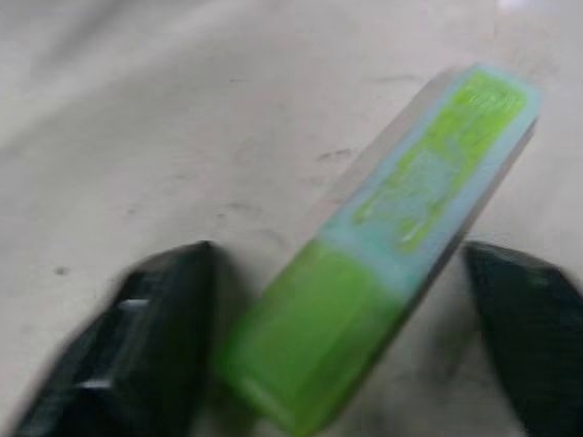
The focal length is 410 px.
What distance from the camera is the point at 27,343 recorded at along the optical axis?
3.49 inches

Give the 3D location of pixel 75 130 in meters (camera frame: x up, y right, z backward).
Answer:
(0.026, -0.063, -0.119)

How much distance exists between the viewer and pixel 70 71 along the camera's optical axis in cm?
13.0

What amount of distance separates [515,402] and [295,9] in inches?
5.28

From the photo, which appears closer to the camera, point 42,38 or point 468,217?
point 468,217

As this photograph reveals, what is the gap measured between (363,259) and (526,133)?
6.3cm

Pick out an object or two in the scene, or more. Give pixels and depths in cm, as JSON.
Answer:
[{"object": "lime-green highlighter", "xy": [398, 225], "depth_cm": 8.9}]

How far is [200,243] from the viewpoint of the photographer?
96 mm

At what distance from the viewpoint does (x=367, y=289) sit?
83 millimetres

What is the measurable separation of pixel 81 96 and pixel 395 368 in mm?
118

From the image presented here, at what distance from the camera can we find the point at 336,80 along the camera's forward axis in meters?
0.127

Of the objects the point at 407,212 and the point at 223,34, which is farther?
the point at 223,34

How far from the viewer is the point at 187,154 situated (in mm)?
114

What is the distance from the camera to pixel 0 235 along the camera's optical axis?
4.02 inches

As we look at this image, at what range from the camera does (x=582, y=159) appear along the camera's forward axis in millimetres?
111

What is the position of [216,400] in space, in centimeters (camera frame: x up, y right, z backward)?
(-3.8, -1.5, -8.4)

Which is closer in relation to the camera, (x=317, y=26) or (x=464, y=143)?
(x=464, y=143)

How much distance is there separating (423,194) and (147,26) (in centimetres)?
11.1
